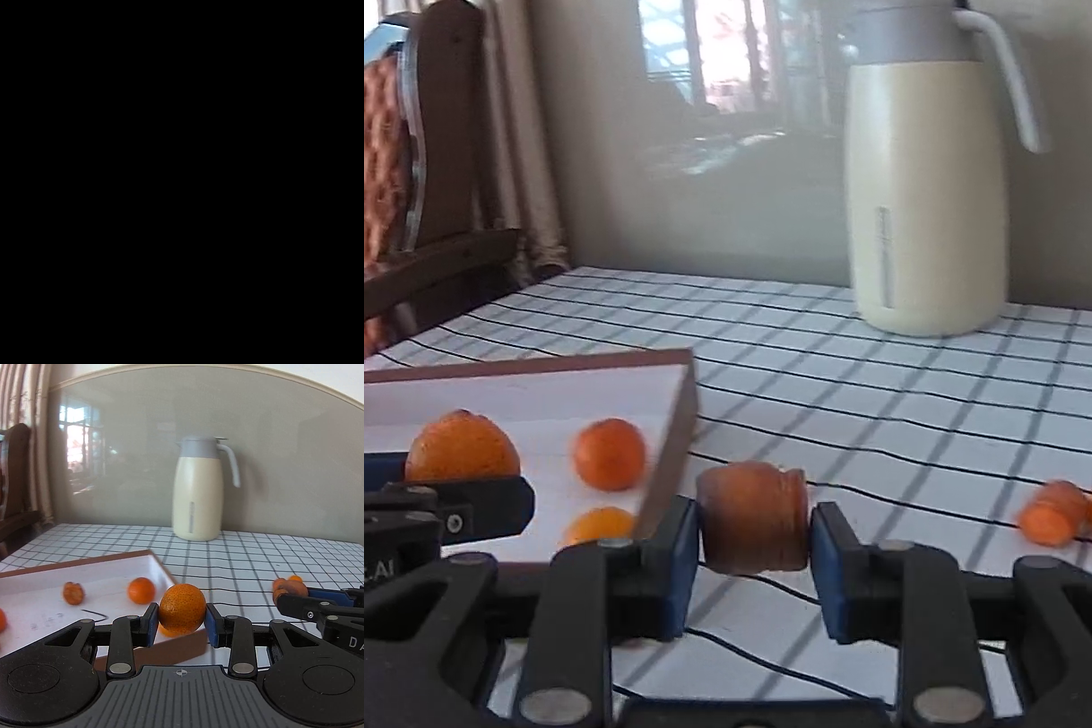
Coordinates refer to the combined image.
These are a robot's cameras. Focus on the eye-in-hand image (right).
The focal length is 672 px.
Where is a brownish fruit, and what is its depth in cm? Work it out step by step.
Location: (754, 525)
Edges: (750, 462), (759, 572)
Size in the image = √((759 - 750)² + (572 - 462)²) = 110 px
Real size ≈ 2.4 cm
Distance = focal length · real size / size in the image = 672 · 2.4 / 110 = 14.7 cm
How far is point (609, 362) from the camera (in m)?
0.438
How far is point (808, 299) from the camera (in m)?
0.650
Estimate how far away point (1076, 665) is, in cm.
6.1
